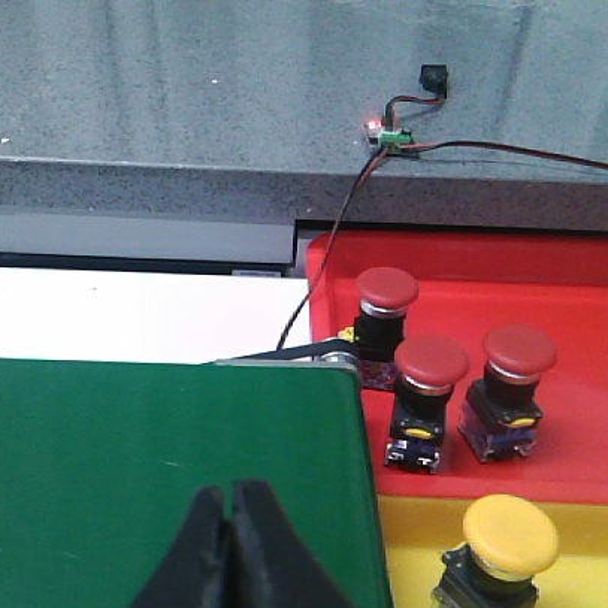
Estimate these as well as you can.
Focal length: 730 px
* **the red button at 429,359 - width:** 3.7 cm
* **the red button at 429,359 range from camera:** 38.5 cm
